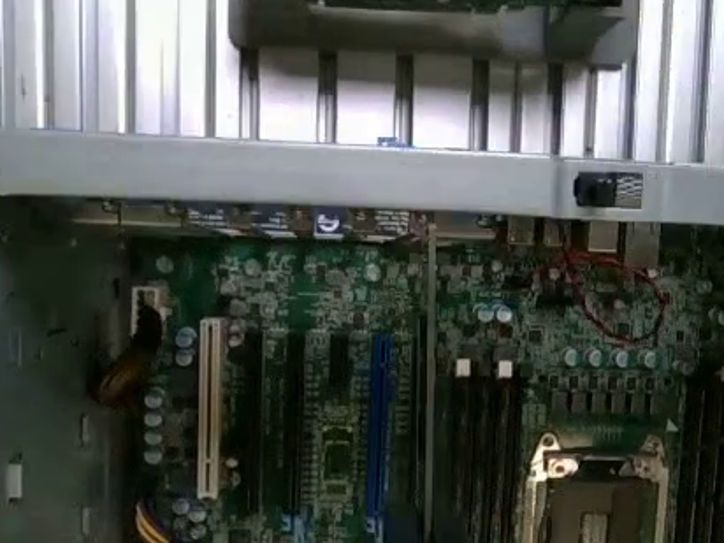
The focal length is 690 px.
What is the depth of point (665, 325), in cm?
35.3
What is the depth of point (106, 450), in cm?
31.0
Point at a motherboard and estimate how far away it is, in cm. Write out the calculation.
Location: (283, 424)
Edges: (137, 414), (684, 404)
Apparent size = sqrt((684 - 137)^2 + (414 - 404)^2) = 547 px
Real size: about 27.7 cm
Distance from the camera = focal length * real size / apparent size = 690 * 27.7 / 547 = 34.9 cm
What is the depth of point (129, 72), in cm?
34.1
